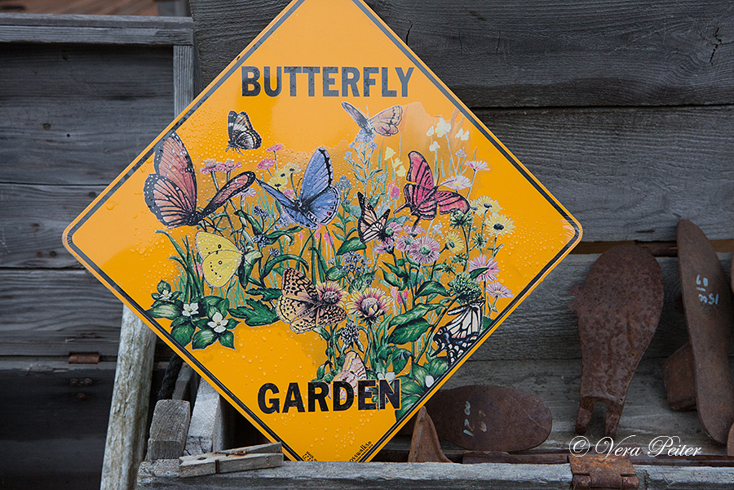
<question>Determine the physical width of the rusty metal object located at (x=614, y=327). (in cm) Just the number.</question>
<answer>8</answer>
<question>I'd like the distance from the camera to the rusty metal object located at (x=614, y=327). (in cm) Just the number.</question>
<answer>52</answer>
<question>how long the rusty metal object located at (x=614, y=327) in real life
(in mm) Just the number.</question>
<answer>165</answer>
